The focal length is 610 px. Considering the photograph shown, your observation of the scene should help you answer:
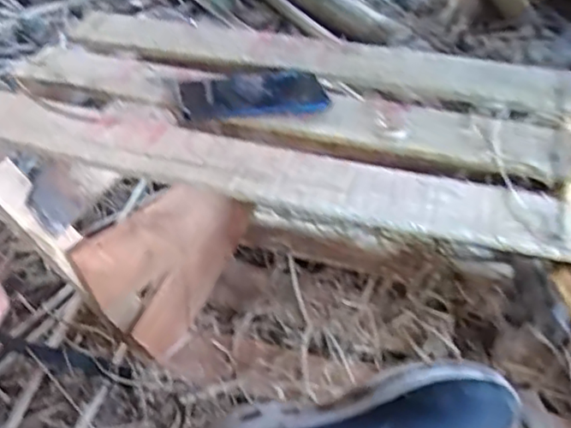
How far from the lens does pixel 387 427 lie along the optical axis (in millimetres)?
462

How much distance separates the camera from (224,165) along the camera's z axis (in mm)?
571

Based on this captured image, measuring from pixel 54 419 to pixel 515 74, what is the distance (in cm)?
65.3

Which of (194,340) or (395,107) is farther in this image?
(194,340)

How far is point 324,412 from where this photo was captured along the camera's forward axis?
0.487 metres

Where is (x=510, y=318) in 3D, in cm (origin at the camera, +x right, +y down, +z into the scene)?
(30.6, 14.3, 85.4)

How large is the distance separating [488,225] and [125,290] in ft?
1.366

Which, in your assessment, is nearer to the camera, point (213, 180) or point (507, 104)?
point (213, 180)

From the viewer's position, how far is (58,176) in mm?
691

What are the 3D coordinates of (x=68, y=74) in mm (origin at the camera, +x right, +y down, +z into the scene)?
(-249, -159, 698)

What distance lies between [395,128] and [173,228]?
309 millimetres

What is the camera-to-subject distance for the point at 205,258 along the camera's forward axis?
0.850 meters

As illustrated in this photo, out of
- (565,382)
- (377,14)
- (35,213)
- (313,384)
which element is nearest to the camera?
(35,213)

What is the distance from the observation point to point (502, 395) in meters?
0.506

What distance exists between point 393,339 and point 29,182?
475 millimetres

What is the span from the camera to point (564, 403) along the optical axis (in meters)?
0.739

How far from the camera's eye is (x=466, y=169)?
1.916 feet

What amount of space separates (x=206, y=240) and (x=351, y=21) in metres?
0.843

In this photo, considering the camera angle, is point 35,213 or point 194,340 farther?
point 194,340

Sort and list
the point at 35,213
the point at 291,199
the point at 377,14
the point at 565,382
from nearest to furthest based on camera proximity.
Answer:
the point at 291,199 → the point at 35,213 → the point at 565,382 → the point at 377,14

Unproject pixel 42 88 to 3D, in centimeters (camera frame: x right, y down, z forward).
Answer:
(-26.9, -13.8, 66.9)

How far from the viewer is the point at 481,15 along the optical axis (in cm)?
176.5

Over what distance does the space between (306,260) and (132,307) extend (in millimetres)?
273
